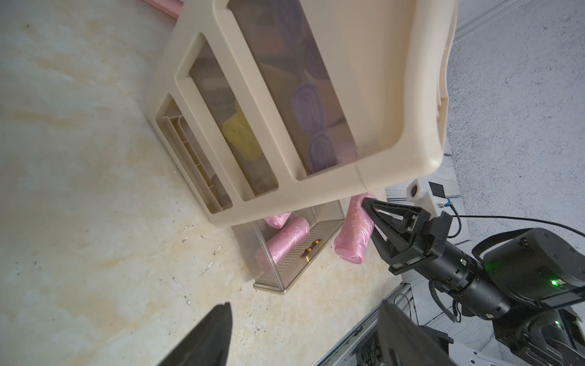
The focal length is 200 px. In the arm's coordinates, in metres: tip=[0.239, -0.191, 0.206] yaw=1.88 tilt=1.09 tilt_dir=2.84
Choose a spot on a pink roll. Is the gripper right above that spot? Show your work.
Pink roll: pixel (352, 239)
Where the gripper would land: (166, 288)
Offset right in the image ≈ 0.173 m
Offset up in the image ≈ 0.053 m
Image right, in the arm's axes = (cos(yaw), sin(yaw)) = (cos(1.88), sin(1.88)) = (-0.304, 0.953)
Image up, in the arm's axes = (-sin(yaw), cos(yaw)) = (-0.953, -0.304)
Move = offset right · image right + offset up · image up = 0.173 · (-0.304, 0.953) + 0.053 · (-0.953, -0.304) = (-0.103, 0.149) m
Target = tip + move = (0.239, -0.191) + (-0.103, 0.149) = (0.136, -0.042) m
Distance to move = √((-0.103)² + 0.149²) = 0.181 m
Lined up (within 0.02 m)? 0.181 ≥ 0.02, so no
